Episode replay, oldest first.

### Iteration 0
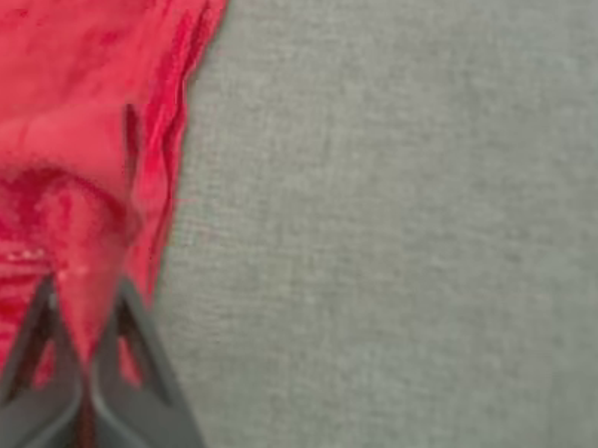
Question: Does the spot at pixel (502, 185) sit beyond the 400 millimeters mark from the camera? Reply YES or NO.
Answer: NO.

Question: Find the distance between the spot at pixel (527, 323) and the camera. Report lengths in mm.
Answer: 185

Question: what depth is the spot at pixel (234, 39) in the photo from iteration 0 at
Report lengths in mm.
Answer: 227

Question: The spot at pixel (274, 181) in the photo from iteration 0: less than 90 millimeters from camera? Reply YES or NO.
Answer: NO.


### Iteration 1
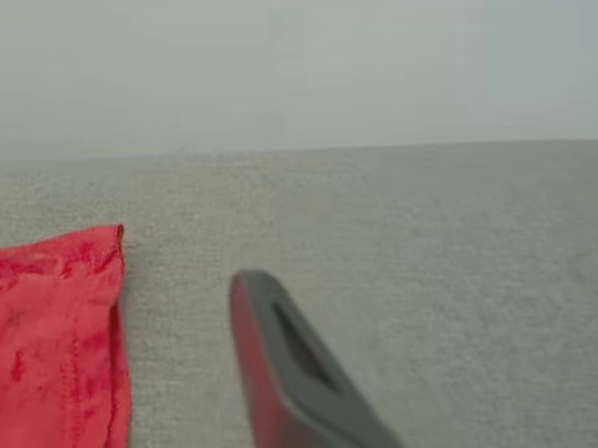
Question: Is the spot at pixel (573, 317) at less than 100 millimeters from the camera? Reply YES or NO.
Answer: NO.

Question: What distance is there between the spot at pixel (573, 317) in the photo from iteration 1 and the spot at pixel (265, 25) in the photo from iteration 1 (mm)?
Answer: 341

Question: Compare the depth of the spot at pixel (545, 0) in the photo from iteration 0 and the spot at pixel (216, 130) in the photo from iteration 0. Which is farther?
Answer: spot at pixel (545, 0) in the photo from iteration 0

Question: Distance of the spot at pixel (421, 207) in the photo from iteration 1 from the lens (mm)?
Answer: 392

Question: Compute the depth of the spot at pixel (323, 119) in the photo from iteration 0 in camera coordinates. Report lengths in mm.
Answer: 212

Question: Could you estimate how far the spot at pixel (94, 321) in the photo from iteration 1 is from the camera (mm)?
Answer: 277

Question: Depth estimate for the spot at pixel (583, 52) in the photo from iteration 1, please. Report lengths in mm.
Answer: 633

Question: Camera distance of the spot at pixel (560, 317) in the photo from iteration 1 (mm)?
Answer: 324

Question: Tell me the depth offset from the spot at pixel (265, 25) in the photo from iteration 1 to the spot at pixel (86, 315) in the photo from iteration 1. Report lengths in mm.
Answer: -298

